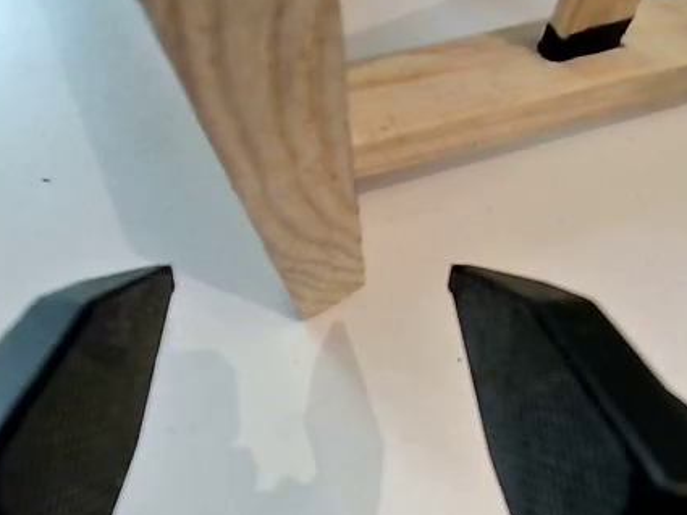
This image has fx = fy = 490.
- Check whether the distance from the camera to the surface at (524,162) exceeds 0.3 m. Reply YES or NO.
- NO
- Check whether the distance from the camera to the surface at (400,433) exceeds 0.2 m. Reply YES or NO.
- NO
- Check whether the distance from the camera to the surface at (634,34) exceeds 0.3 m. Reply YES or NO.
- NO
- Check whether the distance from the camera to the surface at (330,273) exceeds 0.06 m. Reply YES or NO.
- YES
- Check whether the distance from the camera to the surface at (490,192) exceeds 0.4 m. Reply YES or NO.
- NO
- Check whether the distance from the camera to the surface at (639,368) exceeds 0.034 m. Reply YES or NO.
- YES
